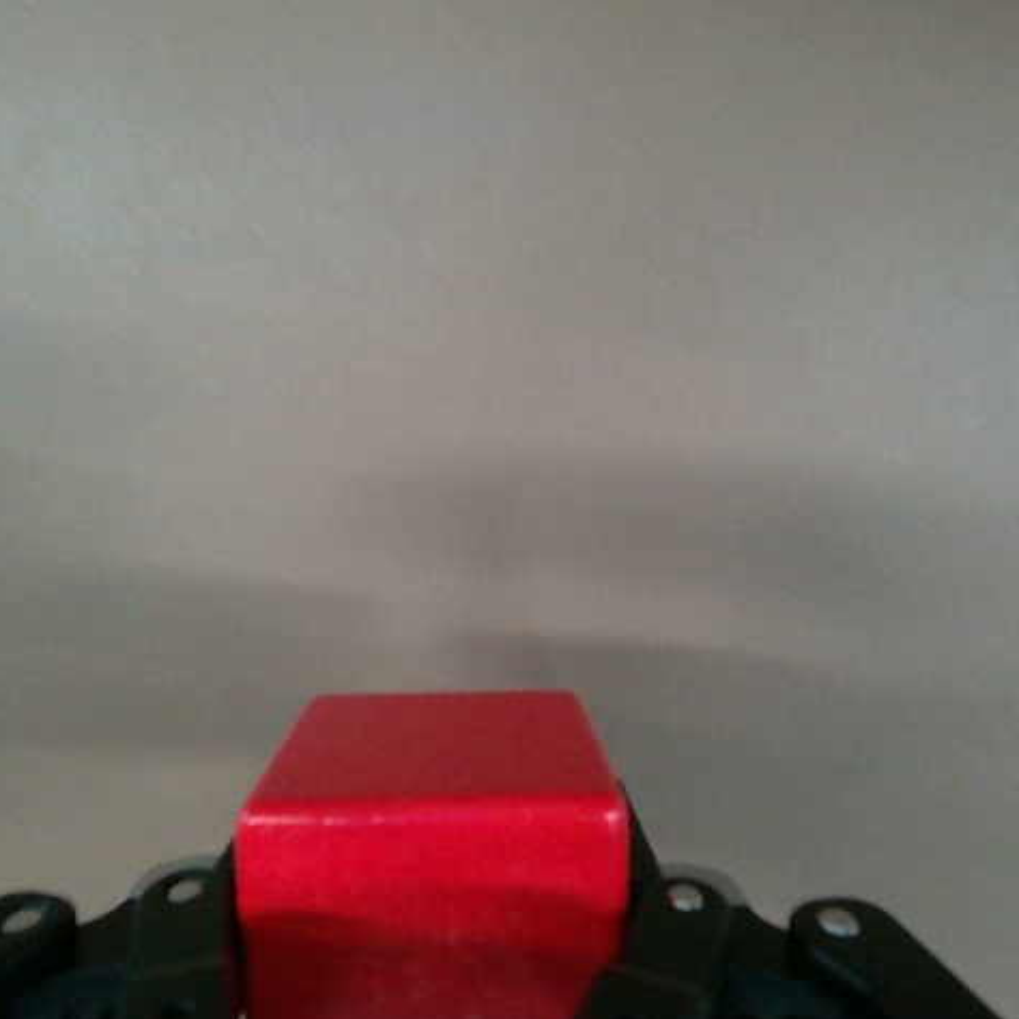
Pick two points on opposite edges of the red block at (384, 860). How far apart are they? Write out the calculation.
Real size ≈ 5.3 cm
Edges: (237, 860), (626, 860)
Size in pixels = 626 − 237 = 389 px
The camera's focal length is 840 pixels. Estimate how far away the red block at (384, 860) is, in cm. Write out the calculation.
Distance = focal length × real size ÷ size in pixels = 840 × 5.3 ÷ 389 = 11.4 cm
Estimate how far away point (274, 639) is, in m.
0.24
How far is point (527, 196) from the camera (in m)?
0.22
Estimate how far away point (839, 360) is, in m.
0.23
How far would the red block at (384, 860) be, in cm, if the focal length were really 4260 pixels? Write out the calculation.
Distance = focal length × real size ÷ size in pixels = 4260 × 5.3 ÷ 389 = 58.0 cm
